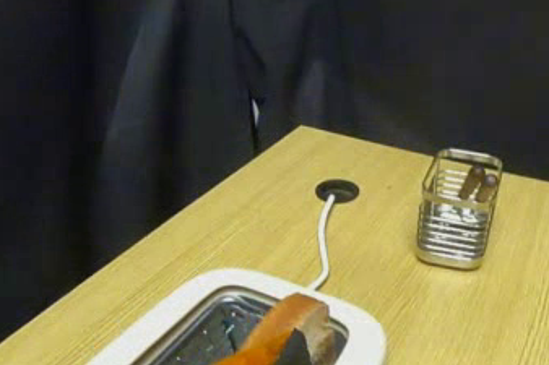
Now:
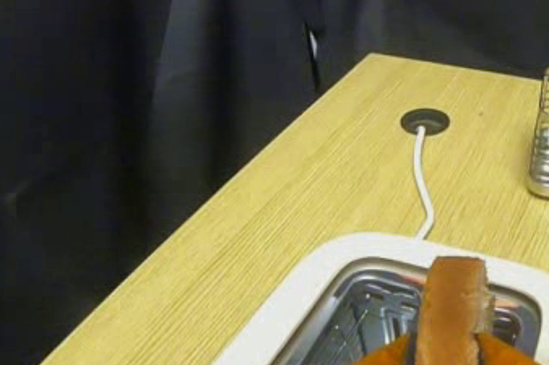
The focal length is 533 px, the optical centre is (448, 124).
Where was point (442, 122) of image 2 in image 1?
[352, 192]
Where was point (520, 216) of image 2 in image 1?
[405, 278]
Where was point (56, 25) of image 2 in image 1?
[24, 70]
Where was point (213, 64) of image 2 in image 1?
[160, 120]
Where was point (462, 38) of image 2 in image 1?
[387, 113]
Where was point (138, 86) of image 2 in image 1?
[91, 134]
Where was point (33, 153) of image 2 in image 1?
out of view
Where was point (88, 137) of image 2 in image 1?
[42, 174]
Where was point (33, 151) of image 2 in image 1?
out of view
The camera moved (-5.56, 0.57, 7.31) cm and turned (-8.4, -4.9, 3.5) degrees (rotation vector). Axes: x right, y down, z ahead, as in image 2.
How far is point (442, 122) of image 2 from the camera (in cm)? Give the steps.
Match in image 1: (352, 192)
Lens distortion: too large to triangulate
Depth by eye ~ 58.0 cm
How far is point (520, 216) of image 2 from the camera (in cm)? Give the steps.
Match in image 1: (405, 278)
Lens distortion: too large to triangulate
Depth by eye ~ 45.3 cm
